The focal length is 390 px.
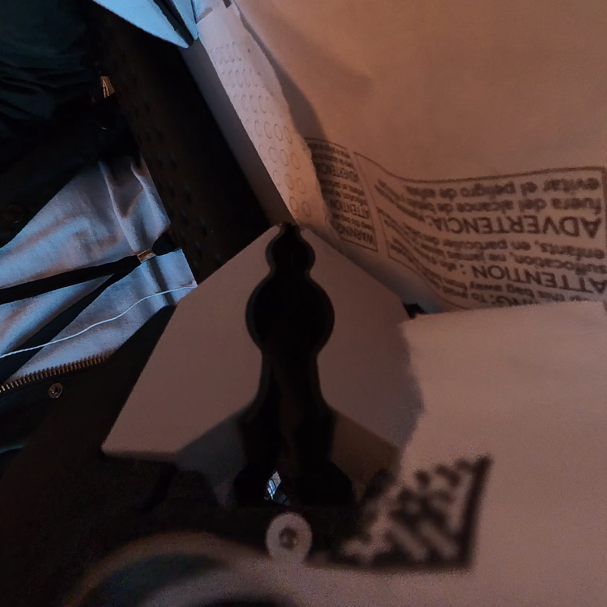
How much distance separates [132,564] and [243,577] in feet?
0.045

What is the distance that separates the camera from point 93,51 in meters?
0.325

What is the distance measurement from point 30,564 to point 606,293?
0.087 meters

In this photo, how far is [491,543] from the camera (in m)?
0.053

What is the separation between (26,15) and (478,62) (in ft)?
1.205

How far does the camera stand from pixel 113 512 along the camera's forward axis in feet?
0.197

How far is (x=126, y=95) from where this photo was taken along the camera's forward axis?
0.248 m

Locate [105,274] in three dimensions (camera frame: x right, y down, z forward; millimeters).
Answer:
(-178, -29, 346)

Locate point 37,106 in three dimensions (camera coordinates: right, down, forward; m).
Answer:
(-0.254, -0.189, 0.349)

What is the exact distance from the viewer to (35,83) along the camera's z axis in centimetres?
33.5

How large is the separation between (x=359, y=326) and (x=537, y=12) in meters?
0.063

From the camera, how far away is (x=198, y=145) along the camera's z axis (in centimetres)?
18.1

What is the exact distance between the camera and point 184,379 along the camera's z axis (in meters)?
0.078

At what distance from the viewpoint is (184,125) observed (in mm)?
184

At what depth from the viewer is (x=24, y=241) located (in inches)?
13.70

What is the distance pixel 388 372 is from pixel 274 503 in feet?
0.502

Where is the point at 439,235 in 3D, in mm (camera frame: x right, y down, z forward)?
(28, -15, 81)
